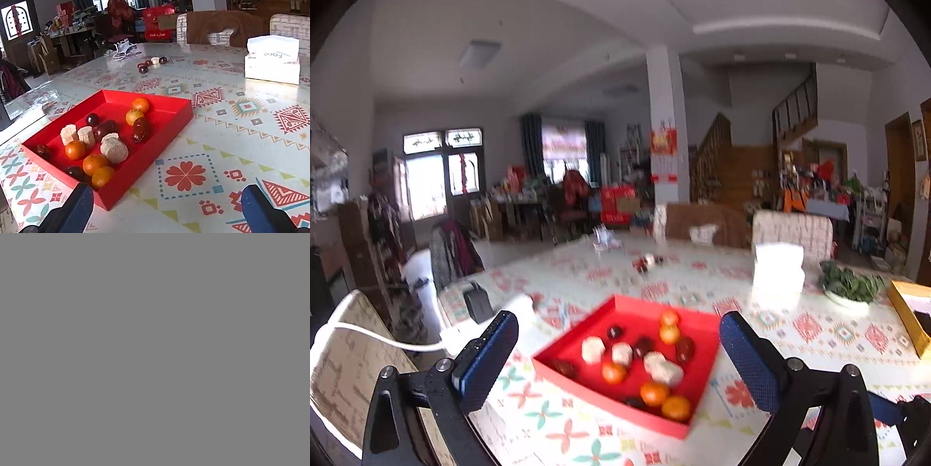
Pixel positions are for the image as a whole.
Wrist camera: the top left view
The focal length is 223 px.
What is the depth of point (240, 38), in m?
0.97
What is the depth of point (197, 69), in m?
0.64
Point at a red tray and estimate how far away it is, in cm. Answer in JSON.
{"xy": [170, 126], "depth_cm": 34.7}
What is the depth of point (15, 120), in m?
0.49
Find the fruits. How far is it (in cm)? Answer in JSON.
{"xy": [105, 144], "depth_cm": 32.0}
